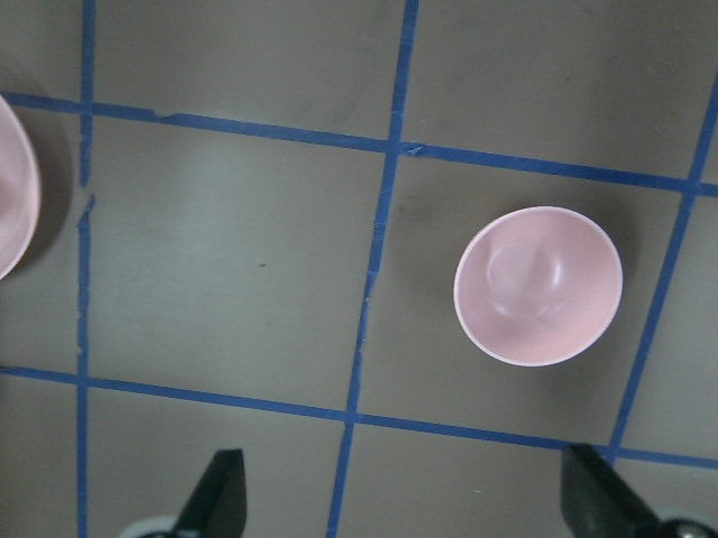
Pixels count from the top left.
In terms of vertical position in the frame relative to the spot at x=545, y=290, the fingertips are further down.
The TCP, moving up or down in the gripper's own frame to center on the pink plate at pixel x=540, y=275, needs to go 26 millimetres up.
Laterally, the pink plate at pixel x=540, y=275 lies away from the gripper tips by 131 millimetres right.
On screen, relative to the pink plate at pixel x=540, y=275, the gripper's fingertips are lower.
